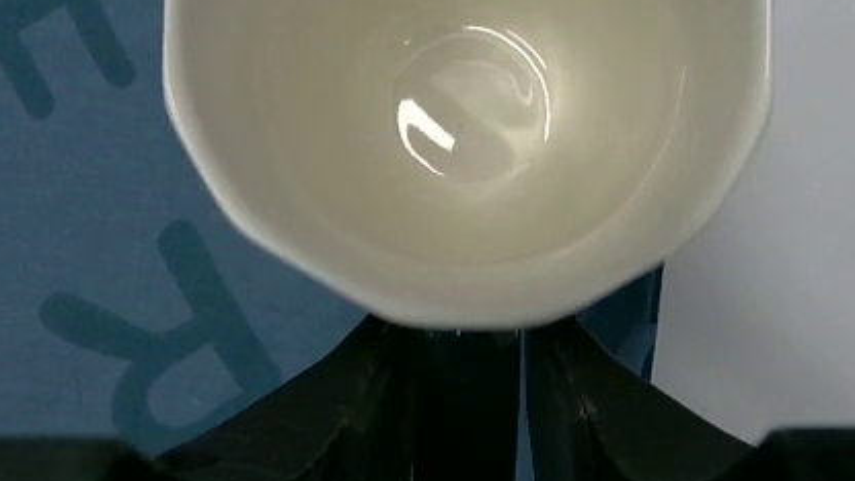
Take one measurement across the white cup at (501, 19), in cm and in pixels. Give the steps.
True span ≈ 8.2 cm
Edges: (165, 14), (769, 24)
Apparent span = √((769 − 165)² + (24 − 14)²) = 604 px
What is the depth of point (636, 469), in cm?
6.8
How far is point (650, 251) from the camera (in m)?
0.109
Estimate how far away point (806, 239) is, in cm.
21.7
